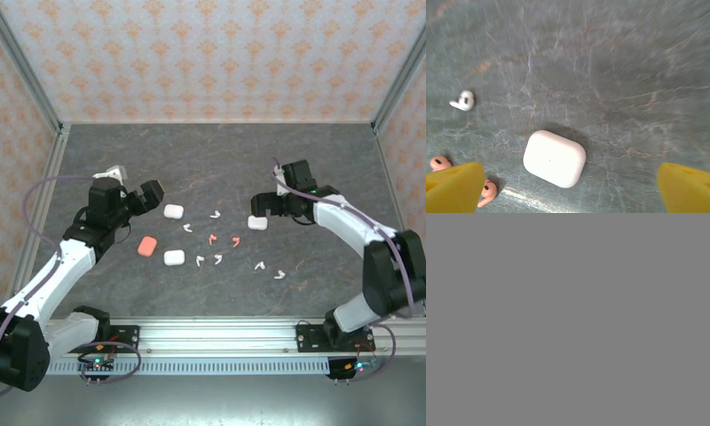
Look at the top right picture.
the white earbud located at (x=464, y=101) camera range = 201 millimeters
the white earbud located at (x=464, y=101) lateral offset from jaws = left by 124 millimeters
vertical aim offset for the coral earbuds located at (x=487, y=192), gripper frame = down by 91 millimeters
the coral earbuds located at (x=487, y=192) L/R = left
